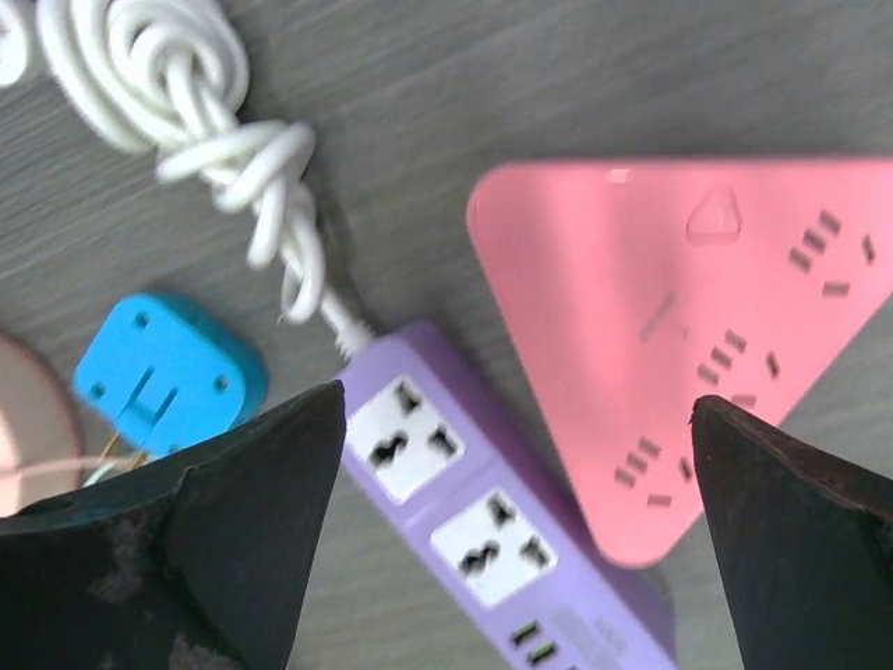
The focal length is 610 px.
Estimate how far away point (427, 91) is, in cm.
21.5
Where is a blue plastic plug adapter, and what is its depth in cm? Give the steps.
Location: (169, 377)
Edge pixels: (123, 438), (214, 323)
Size in pixels = sqrt((214 - 123)**2 + (438 - 323)**2) = 147 px
True size ~ 6.1 cm
Depth = focal length * true size / size in pixels = 610 * 6.1 / 147 = 25.3 cm
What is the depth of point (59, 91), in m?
0.239
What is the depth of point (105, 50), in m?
0.188
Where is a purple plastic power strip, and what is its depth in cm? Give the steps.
Location: (448, 471)
Edge pixels: (437, 578), (554, 480)
Size in pixels = sqrt((554 - 437)**2 + (578 - 480)**2) = 153 px
True size ~ 5.4 cm
Depth = focal length * true size / size in pixels = 610 * 5.4 / 153 = 21.5 cm
